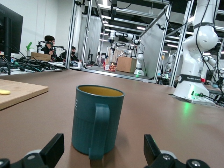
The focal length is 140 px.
### What is the fingertip distance to the cup @ (97, 121) (inches)?
My estimate: 0.8 inches.

